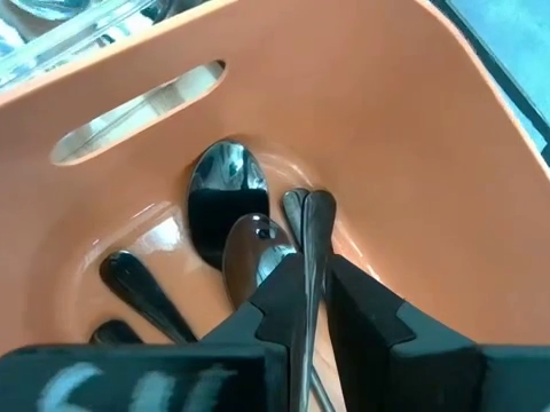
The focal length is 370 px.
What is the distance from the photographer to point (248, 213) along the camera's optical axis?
0.608ft

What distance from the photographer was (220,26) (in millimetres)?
100

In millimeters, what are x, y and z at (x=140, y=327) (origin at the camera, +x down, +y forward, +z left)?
(61, 184, 67)

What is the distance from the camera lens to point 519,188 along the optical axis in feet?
0.43

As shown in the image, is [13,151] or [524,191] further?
[524,191]

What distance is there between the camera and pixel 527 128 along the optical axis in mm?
1475

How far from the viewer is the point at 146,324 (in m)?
0.18

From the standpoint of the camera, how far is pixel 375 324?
2.57 inches

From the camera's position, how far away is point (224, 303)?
0.20m

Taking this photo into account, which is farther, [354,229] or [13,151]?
[354,229]

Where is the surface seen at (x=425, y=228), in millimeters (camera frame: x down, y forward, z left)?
(11, 177, -72)

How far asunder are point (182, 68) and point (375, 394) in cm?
9.3

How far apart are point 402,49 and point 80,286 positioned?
172 millimetres

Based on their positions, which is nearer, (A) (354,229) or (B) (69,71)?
(B) (69,71)

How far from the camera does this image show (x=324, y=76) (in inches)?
5.75

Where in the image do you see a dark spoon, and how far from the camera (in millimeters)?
(308, 234), 208 millimeters

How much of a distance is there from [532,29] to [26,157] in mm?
2063

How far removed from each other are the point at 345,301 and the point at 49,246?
0.12 metres
